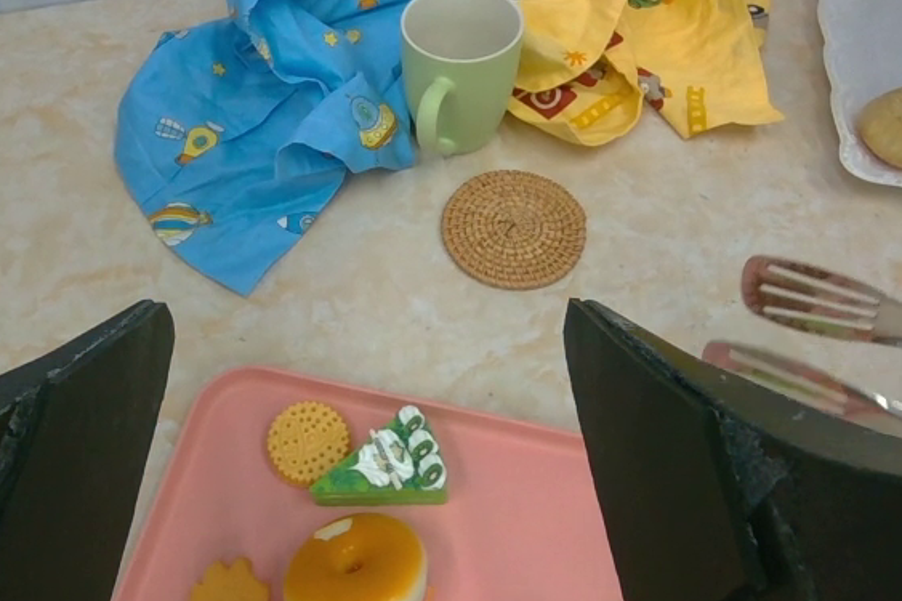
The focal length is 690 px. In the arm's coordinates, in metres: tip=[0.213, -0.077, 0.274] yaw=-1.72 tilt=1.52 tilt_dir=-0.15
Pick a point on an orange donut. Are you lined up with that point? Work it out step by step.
Orange donut: pixel (361, 564)
Going straight down, the gripper lands at: (395, 550)
Offset right in the image ≈ -0.016 m
Offset up in the image ≈ -0.005 m
Image right, in the arm's axes = (cos(yaw), sin(yaw)) = (cos(-1.72), sin(-1.72)) = (-0.149, -0.989)
Image up, in the arm's axes = (-sin(yaw), cos(yaw)) = (0.989, -0.149)
Move = offset right × image right + offset up × image up = -0.016 × (-0.149, -0.989) + (-0.005) × (0.989, -0.149) = (-0.003, 0.017) m
Target = tip + move = (0.213, -0.077) + (-0.003, 0.017) = (0.210, -0.060) m
Distance to move = √((-0.003)² + 0.017²) = 0.017 m
Lined up (within 0.02 m)? 0.017 < 0.02, so yes
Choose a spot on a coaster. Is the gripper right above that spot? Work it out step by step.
Coaster: pixel (511, 226)
Going straight down, the gripper lands at: (395, 550)
Offset right in the image ≈ 0.084 m
Offset up in the image ≈ 0.214 m
Image right, in the arm's axes = (cos(yaw), sin(yaw)) = (cos(-1.72), sin(-1.72)) = (-0.149, -0.989)
Image up, in the arm's axes = (-sin(yaw), cos(yaw)) = (0.989, -0.149)
Move = offset right × image right + offset up × image up = 0.084 × (-0.149, -0.989) + 0.214 × (0.989, -0.149) = (0.199, -0.115) m
Target = tip + move = (0.213, -0.077) + (0.199, -0.115) = (0.412, -0.192) m
Distance to move = √(0.199² + (-0.115)²) = 0.230 m
Lined up (within 0.02 m)? 0.230 ≥ 0.02, so no
